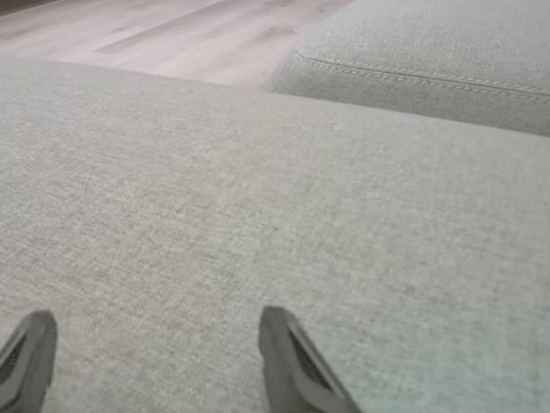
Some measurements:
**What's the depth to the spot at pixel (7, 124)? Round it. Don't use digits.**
Twenty-two centimetres.

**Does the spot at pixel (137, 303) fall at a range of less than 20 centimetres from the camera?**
Yes.

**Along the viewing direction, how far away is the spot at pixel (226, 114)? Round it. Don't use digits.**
Twenty-four centimetres.

